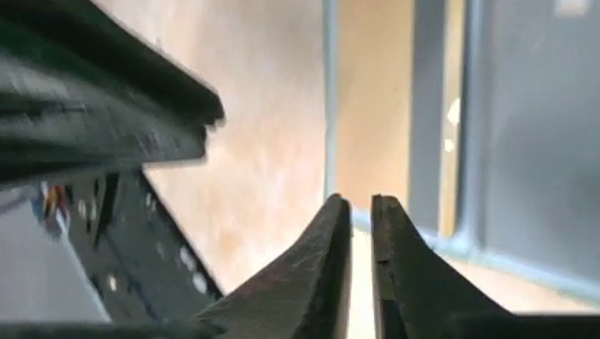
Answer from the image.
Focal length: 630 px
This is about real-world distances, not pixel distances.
1. Compute the norm of the vector from point (258, 278) to point (200, 87).
Approx. 118 millimetres
2. Please report the distance between the lens and point (200, 87).
Approx. 205 millimetres
3. Tell me the distance from the camera to point (116, 128).
Approx. 191 millimetres
4. Please tell me the depth of point (351, 99) as seen from the camera.
Approx. 230 millimetres
5. Along the viewing direction, how far away is point (164, 116)?
Approx. 189 millimetres
